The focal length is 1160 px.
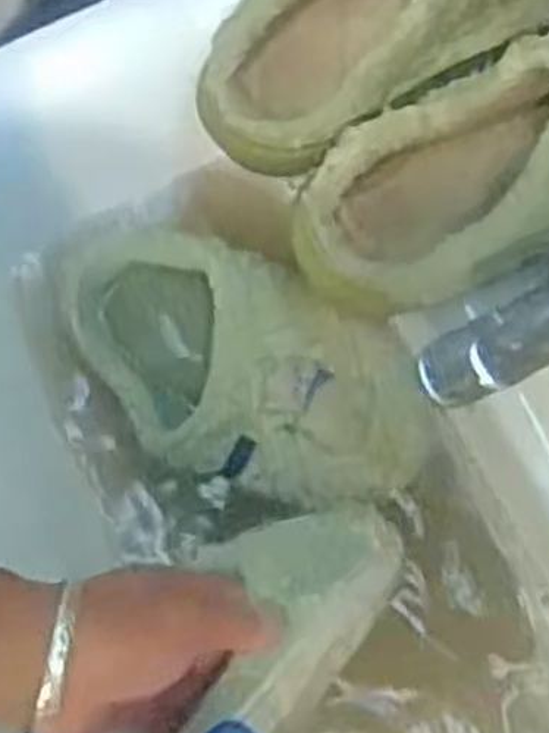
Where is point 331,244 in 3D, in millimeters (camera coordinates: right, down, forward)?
(27, -58, 554)

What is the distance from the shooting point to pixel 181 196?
647 millimetres

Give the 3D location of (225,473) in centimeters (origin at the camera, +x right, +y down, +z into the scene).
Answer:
(-2.7, 5.6, 62.3)

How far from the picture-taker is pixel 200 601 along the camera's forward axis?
0.484m

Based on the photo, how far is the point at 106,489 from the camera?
0.621 metres

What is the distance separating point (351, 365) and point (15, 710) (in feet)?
0.902

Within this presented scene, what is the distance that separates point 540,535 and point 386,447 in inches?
3.45

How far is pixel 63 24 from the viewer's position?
1.966 feet

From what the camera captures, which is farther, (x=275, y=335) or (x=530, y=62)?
(x=275, y=335)

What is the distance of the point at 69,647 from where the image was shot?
0.441m

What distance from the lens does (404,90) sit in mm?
577

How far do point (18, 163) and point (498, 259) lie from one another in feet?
0.850

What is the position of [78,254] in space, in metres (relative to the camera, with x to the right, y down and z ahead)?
(-0.108, -0.061, 0.631)

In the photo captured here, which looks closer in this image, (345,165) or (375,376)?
(345,165)

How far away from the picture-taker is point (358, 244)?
22.09 inches

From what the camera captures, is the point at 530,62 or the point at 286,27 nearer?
the point at 530,62

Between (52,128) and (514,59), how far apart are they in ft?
0.804

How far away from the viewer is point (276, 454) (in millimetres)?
625

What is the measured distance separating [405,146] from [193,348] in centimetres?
15.8

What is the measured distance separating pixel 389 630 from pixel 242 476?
107mm

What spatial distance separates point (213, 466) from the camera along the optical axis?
0.619 m
